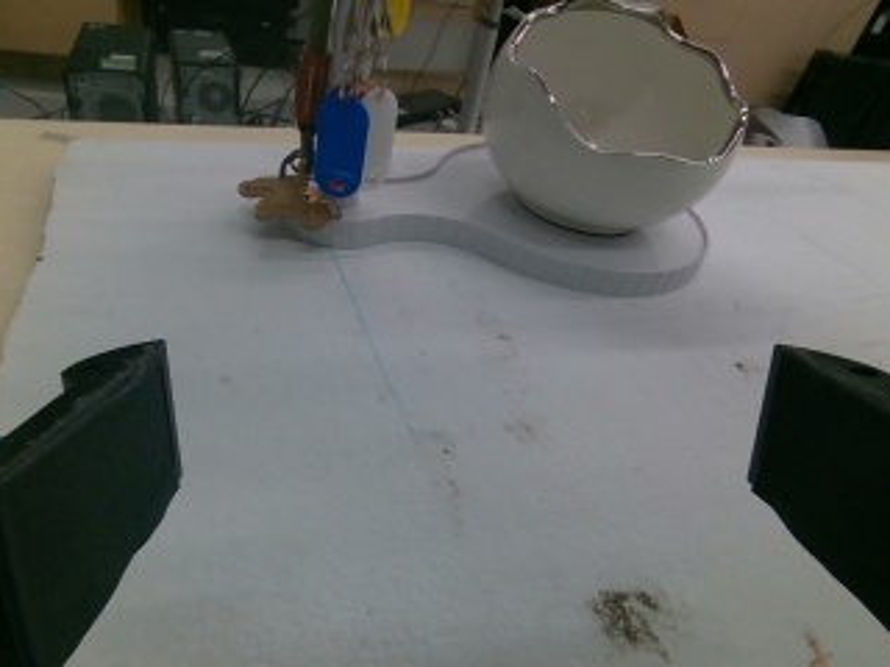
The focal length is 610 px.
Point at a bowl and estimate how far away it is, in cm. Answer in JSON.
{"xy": [613, 112], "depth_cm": 37.4}
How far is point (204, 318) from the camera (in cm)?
25.1
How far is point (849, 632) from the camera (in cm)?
18.2
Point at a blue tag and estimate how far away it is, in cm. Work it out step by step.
Pixel: (343, 118)
Endpoints: (338, 198), (345, 93)
Size in pixels = sqrt((345 - 338)^2 + (198 - 93)^2) = 105 px
True size: about 4.7 cm
Distance from the camera = focal length * true size / size in pixels = 610 * 4.7 / 105 = 27.3 cm
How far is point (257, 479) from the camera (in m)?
0.192
